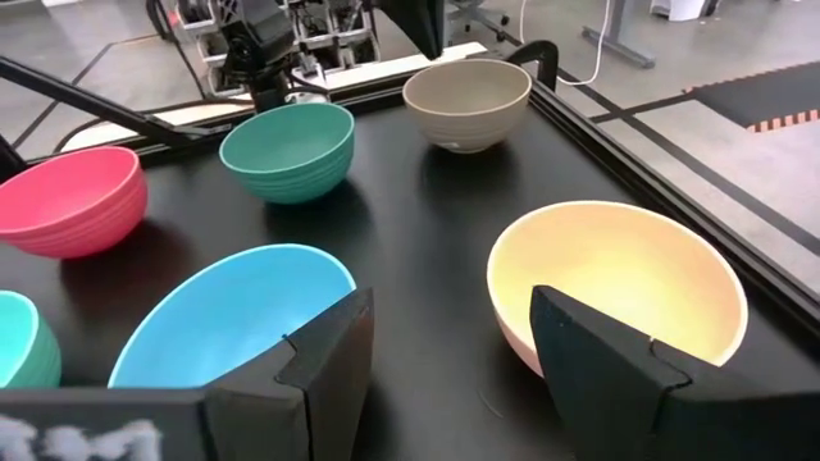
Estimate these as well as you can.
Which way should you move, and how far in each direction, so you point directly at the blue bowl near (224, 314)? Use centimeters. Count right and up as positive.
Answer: (-15.2, -10.9)
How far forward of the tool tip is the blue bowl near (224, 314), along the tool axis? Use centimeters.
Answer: 17.3
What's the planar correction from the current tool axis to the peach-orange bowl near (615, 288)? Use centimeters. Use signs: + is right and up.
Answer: (+14.5, -9.7)
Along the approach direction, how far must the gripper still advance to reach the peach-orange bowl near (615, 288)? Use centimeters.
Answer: 19.1
